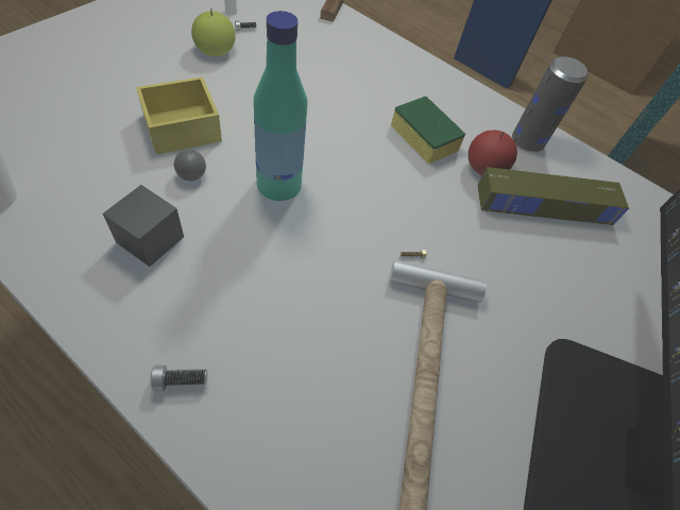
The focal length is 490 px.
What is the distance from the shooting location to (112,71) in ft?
2.427

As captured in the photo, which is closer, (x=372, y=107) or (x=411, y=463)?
(x=411, y=463)

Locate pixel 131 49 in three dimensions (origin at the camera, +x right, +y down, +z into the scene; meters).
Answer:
(-0.332, -0.327, 0.774)

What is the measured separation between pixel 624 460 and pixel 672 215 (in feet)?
0.915

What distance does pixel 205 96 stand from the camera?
677mm

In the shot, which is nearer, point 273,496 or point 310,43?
point 273,496

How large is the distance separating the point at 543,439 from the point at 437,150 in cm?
39.3

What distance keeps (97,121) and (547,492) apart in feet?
2.327

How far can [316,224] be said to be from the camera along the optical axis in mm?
622

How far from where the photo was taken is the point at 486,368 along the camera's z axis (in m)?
0.539

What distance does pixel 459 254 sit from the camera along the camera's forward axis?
62.2cm

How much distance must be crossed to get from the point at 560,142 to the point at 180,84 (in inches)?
22.84

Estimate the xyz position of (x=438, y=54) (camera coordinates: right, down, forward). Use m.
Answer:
(0.421, -0.859, 2.088)

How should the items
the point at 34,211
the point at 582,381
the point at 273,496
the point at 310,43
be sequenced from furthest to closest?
the point at 310,43 > the point at 34,211 > the point at 582,381 > the point at 273,496

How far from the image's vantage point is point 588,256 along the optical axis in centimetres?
64.5

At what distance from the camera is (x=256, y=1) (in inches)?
35.11

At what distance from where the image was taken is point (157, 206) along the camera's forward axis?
542mm

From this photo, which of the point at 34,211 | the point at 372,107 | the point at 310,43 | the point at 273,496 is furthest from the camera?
the point at 310,43

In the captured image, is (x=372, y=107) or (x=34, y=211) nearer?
(x=34, y=211)

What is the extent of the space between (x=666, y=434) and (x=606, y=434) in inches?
3.08

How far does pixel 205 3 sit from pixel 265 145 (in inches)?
18.54

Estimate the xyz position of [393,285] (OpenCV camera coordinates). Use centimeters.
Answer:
(6.4, 3.6, 58.5)

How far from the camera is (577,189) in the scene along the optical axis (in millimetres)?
658
